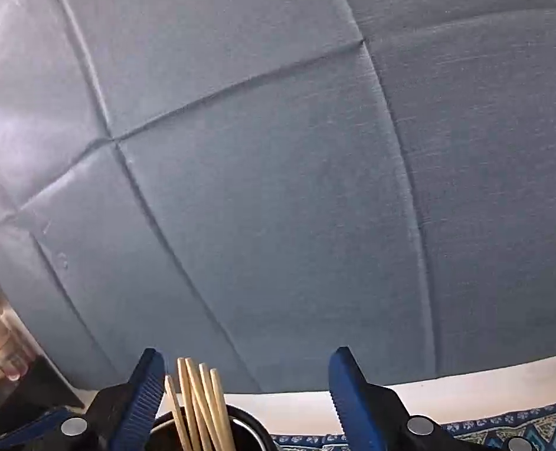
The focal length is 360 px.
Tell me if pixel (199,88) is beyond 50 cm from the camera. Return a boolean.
false
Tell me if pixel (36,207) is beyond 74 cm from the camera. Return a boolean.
false
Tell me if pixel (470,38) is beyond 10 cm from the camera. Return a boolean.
true
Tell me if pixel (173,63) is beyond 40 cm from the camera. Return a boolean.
false
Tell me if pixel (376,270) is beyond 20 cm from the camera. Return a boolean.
true
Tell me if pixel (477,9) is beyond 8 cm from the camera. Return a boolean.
true
